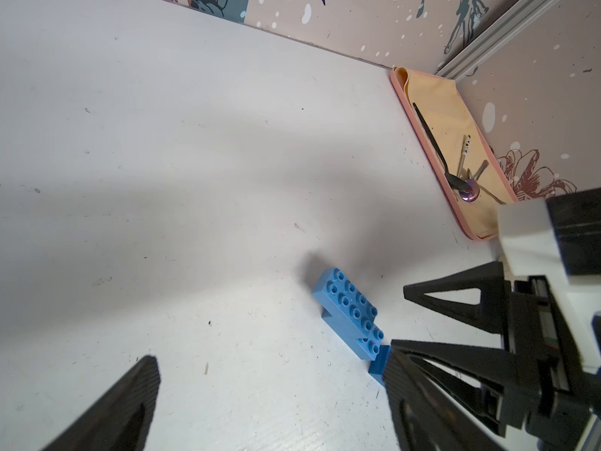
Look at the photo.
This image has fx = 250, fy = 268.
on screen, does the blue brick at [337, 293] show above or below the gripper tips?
above
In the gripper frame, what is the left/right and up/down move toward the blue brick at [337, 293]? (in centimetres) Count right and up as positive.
6.4, -7.8
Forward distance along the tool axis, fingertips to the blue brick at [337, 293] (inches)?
4.8
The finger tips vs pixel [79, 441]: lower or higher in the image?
higher
